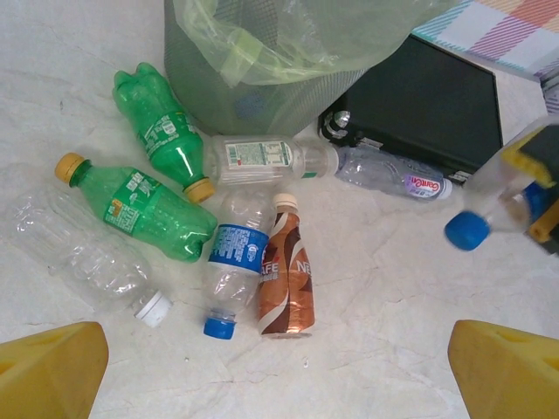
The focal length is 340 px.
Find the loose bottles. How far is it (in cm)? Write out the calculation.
Position in the image: (284, 275)
Opposite edges: (262, 264), (309, 263)
Size in the image = sqrt((309 - 262)**2 + (264 - 263)**2) = 47 px
True size ~ 5.1 cm
Depth = focal length * true size / size in the image = 340 * 5.1 / 47 = 36.9 cm
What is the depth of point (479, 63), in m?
0.72
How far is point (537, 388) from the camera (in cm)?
6.4
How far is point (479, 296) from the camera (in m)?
0.52
